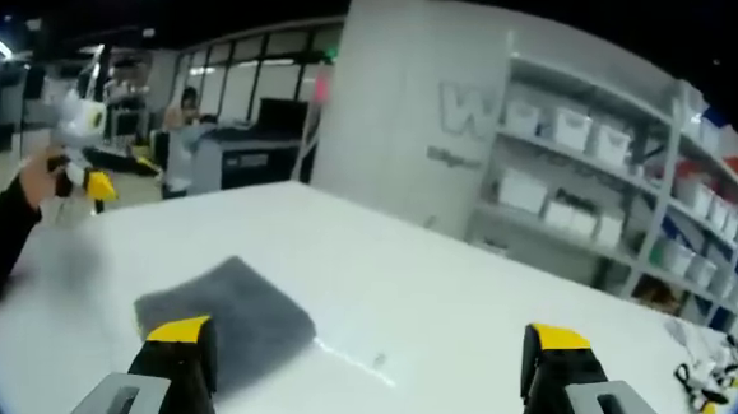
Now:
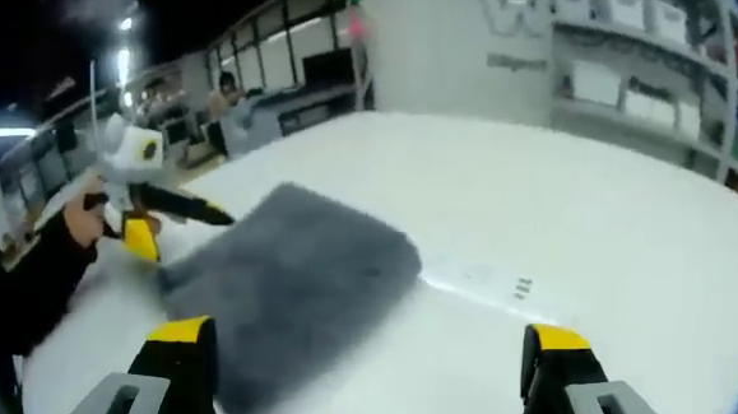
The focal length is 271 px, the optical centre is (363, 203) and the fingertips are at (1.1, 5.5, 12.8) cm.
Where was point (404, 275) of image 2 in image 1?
[301, 340]
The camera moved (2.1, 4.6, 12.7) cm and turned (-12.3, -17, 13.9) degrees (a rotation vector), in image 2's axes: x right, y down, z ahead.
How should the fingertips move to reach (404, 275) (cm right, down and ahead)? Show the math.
In image 1: (301, 340)
Lens distortion: too large to triangulate
Estimated depth: about 20.5 cm
Right of the camera: about 3.2 cm
Down from the camera: about 5.7 cm
From the fingertips = (right, down, depth) - fingertips = (3.2, 5.7, 20.5) - (1.1, 5.5, 12.8) = (2.1, 0.2, 7.7) cm
Would the fingertips close on that exact spot? no
